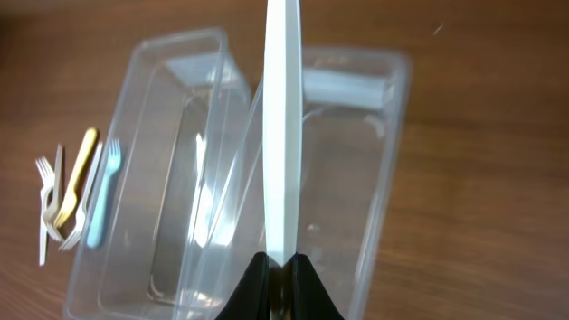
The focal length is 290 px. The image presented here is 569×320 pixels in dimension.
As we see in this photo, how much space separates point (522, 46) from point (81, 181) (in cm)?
61.7

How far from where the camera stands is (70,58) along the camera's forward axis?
574mm

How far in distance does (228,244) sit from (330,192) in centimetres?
13.7

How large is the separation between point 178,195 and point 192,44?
0.640 ft

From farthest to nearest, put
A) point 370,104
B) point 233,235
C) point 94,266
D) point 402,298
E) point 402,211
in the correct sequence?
point 94,266
point 233,235
point 370,104
point 402,211
point 402,298

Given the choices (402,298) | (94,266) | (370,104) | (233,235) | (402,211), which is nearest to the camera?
(402,298)

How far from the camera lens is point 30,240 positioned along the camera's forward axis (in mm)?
449

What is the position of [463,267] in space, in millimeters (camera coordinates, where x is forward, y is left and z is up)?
(275, -168, -100)

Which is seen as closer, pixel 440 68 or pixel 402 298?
pixel 402 298

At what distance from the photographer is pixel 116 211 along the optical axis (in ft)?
1.370

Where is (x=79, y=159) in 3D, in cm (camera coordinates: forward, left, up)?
(45.9, 32.7, 0.1)

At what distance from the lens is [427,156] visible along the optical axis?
31.6 cm

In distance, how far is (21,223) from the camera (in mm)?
467

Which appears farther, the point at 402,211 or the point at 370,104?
the point at 370,104

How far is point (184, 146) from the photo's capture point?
0.417 m

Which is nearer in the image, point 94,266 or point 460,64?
point 460,64

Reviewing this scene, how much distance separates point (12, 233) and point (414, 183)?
607 mm

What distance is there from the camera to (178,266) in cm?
36.1

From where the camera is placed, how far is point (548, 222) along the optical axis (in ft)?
0.877

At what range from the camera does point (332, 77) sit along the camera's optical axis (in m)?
0.306

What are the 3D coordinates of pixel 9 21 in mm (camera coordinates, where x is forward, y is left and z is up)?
(698, 668, 338)

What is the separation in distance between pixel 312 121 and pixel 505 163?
0.674 feet

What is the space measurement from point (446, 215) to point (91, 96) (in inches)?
22.83
